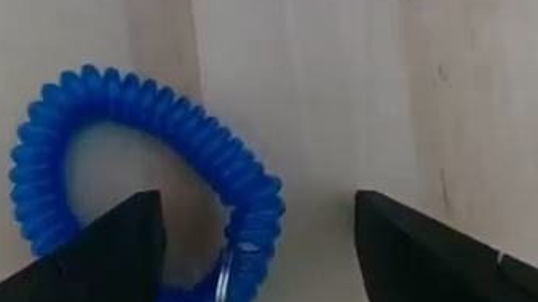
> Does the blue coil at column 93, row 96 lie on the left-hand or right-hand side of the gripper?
Left.
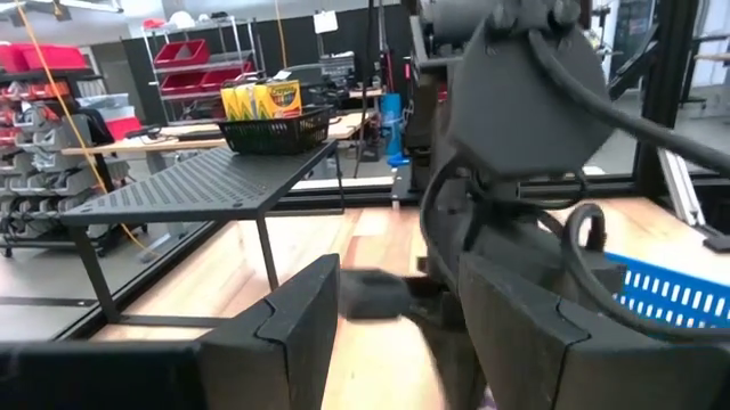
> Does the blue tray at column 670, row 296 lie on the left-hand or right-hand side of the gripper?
Right.
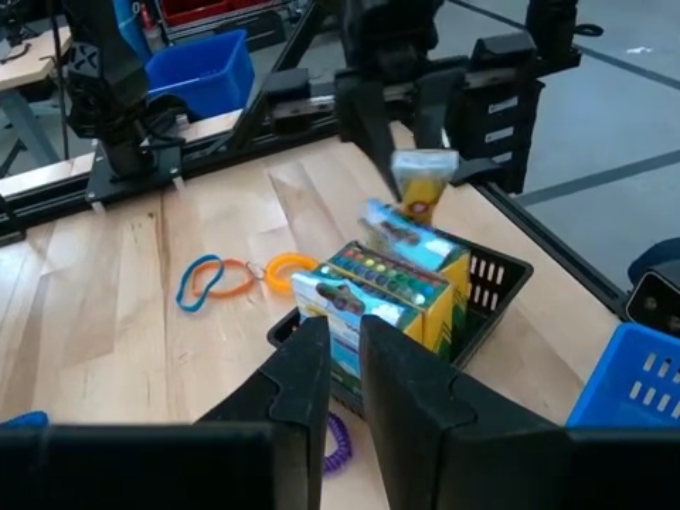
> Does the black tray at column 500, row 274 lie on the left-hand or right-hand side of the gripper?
Right.
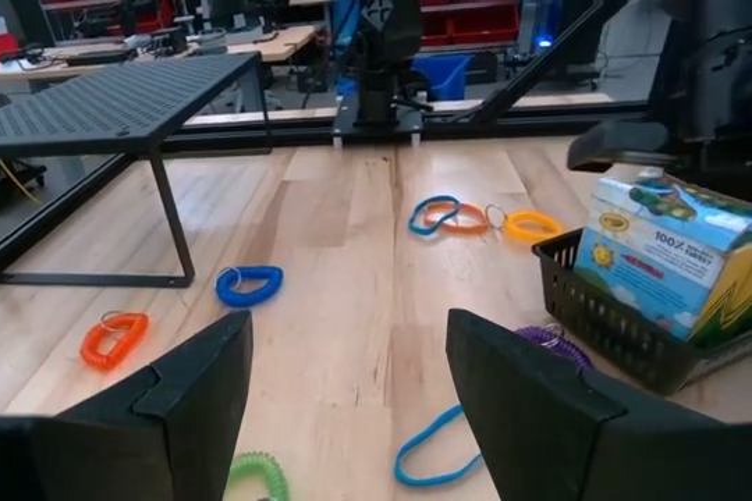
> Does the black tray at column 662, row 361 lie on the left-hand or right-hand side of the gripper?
Right.
